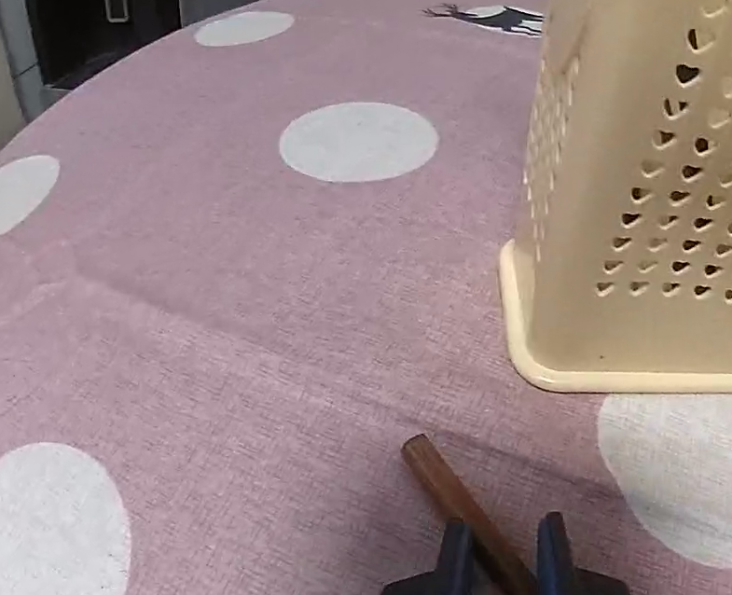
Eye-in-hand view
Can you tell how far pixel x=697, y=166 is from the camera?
9.5 cm

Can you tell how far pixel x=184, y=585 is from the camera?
12.0 cm

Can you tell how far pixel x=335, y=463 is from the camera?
13.9 cm

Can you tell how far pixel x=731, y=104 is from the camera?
8.4 cm

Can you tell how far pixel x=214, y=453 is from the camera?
14.4 cm

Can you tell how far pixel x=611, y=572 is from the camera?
11.3 cm

